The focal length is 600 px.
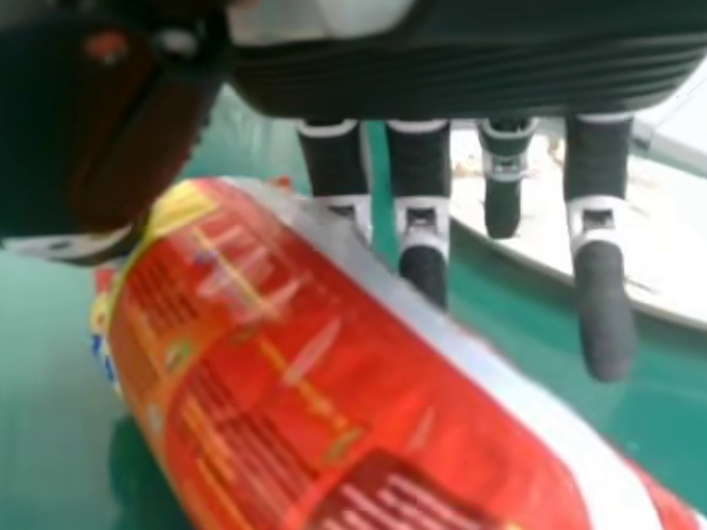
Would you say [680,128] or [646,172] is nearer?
[646,172]

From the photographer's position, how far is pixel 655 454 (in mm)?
143

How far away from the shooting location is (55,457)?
0.121 meters

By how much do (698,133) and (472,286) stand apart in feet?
1.526

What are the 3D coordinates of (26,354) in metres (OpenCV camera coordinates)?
(-0.089, 0.023, 0.153)

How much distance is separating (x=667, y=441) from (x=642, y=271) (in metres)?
0.131

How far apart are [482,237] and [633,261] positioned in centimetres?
7.9

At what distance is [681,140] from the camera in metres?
0.554

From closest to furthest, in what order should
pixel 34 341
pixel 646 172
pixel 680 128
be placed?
pixel 34 341 → pixel 646 172 → pixel 680 128

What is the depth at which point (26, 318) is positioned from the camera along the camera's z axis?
168mm

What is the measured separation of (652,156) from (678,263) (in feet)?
1.149

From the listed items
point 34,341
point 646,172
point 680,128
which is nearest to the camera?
point 34,341

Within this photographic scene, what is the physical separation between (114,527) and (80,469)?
0.060 feet

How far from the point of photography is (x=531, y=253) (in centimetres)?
22.9

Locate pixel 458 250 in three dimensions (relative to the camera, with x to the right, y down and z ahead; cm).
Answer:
(4.4, -0.6, 25.2)

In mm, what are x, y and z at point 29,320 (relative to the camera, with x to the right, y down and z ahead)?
(-95, 16, 167)

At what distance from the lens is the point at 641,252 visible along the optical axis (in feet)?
0.939

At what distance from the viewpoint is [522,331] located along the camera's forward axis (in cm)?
19.7

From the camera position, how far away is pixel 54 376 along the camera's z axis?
146 millimetres

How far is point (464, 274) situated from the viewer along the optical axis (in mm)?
231

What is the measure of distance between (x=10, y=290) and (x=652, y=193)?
15.21 inches
